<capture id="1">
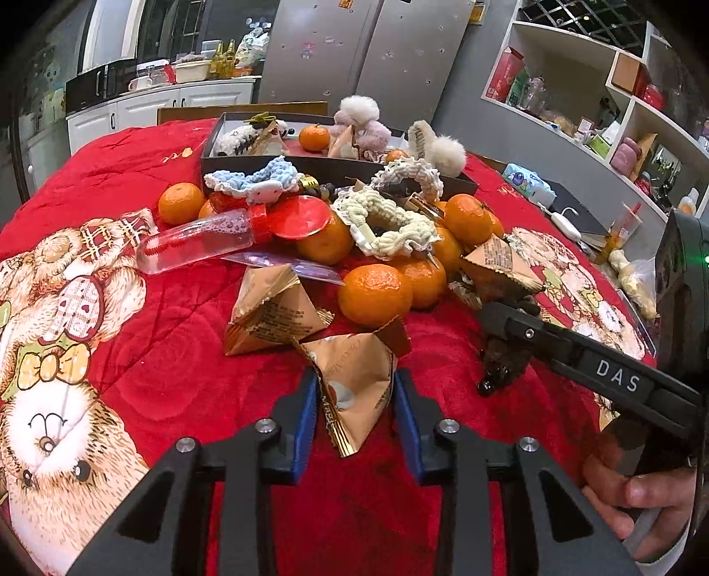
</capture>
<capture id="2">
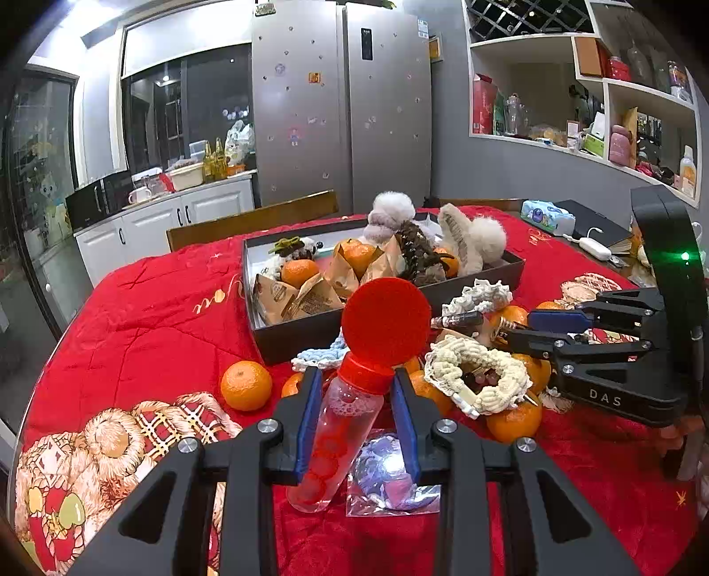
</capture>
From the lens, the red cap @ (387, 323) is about 0.105 metres away.
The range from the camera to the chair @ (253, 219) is 0.703 metres.
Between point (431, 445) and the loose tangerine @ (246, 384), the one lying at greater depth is the loose tangerine @ (246, 384).
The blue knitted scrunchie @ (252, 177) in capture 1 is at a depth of 0.150 metres.
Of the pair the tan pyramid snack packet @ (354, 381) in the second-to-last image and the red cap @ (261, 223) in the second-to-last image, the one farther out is the red cap.
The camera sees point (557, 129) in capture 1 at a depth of 0.630 metres.
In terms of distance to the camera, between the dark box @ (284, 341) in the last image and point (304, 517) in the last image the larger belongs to the dark box @ (284, 341) in the last image.
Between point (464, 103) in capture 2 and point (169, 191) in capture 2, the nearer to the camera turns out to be point (464, 103) in capture 2.
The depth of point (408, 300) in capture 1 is 0.144 metres.
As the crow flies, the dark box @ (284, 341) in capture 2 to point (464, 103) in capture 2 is 1.397 metres.
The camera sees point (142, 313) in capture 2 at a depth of 0.271 metres.
